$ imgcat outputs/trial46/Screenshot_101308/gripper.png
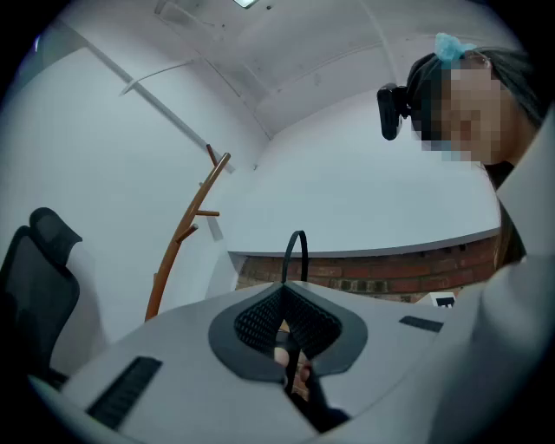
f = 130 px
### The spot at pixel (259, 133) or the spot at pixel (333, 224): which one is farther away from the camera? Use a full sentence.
In this photo, of the spot at pixel (259, 133) and the spot at pixel (333, 224), the more distant one is the spot at pixel (259, 133).

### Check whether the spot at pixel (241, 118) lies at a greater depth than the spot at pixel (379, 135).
Yes.

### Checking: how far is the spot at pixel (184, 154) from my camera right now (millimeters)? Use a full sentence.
The image puts the spot at pixel (184, 154) at a depth of 817 millimeters.

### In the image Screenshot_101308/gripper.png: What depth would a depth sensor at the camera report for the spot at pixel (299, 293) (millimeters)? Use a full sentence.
The range from the camera to the spot at pixel (299, 293) is 86 millimeters.

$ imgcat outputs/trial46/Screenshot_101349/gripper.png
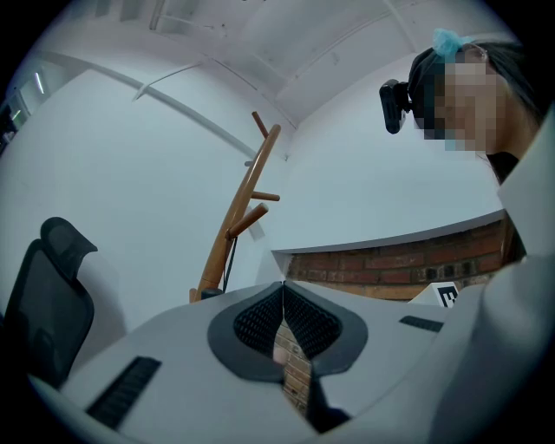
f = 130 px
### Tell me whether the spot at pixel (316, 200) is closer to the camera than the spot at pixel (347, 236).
No.

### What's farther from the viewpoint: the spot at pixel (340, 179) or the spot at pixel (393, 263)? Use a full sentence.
Of the spot at pixel (340, 179) and the spot at pixel (393, 263), the camera is farther from the spot at pixel (340, 179).

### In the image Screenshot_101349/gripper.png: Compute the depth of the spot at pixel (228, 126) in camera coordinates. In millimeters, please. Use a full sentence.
The spot at pixel (228, 126) lies at roughly 875 millimeters from the camera.

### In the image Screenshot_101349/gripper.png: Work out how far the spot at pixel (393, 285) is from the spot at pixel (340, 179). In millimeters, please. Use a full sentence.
The spot at pixel (340, 179) lies at a distance from the spot at pixel (393, 285) of about 534 millimeters.

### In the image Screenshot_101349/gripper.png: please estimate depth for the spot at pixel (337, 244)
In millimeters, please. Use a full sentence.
The camera is separated from the spot at pixel (337, 244) by 487 millimeters.

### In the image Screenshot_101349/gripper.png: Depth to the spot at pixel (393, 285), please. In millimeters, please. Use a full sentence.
The distance between the lens and the spot at pixel (393, 285) is 346 millimeters.

